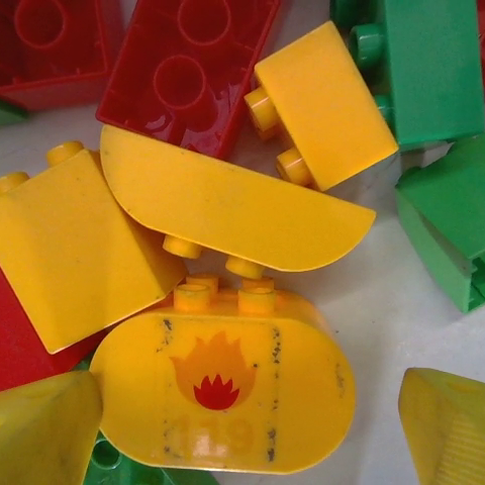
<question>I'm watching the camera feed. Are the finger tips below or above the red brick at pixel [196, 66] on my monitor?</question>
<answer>below</answer>
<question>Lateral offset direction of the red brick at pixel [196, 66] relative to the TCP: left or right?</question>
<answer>left</answer>
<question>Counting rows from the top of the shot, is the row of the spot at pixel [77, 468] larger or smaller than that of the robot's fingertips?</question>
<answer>larger</answer>
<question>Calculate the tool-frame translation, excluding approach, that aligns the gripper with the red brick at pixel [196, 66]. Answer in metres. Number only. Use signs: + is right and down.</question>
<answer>[-0.012, -0.069]</answer>
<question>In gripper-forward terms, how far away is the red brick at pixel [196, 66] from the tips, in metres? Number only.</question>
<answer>0.032</answer>
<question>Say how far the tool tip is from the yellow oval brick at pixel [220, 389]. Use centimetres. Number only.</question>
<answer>0.7</answer>
